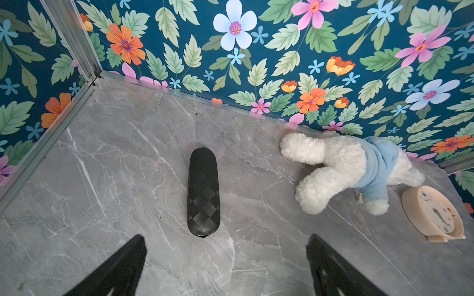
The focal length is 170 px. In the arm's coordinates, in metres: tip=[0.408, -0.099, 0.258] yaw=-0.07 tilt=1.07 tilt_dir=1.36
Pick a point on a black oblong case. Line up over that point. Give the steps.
Black oblong case: at (203, 184)
Spot straight below the gripper: (195, 258)
Error right in the picture ~ 0.000 m
Error up in the picture ~ 0.112 m
Picture right, in the arm's axes = (cos(yaw), sin(yaw)) = (cos(-0.07), sin(-0.07)) = (0.998, -0.070)
Picture up, in the arm's axes = (-sin(yaw), cos(yaw)) = (0.070, 0.998)
Move = error right * picture right + error up * picture up = 0.000 * (0.998, -0.070) + 0.112 * (0.070, 0.998) = (0.008, 0.112) m
New position = tip + move = (0.408, -0.099) + (0.008, 0.112) = (0.416, 0.013) m
Distance to move = sqrt(0.008**2 + 0.112**2) = 0.112 m
Lined up already (within 0.02 m)? 0.112 >= 0.02, so no
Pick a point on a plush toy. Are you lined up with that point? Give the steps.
Plush toy: at (367, 163)
Spot straight below the gripper: (195, 258)
Error right in the picture ~ 0.341 m
Error up in the picture ~ 0.157 m
Picture right, in the arm's axes = (cos(yaw), sin(yaw)) = (cos(-0.07), sin(-0.07)) = (0.998, -0.070)
Picture up, in the arm's axes = (-sin(yaw), cos(yaw)) = (0.070, 0.998)
Move = error right * picture right + error up * picture up = 0.341 * (0.998, -0.070) + 0.157 * (0.070, 0.998) = (0.351, 0.133) m
New position = tip + move = (0.408, -0.099) + (0.351, 0.133) = (0.759, 0.034) m
Distance to move = sqrt(0.351**2 + 0.133**2) = 0.375 m
Lined up (within 0.02 m)? 0.375 >= 0.02, so no
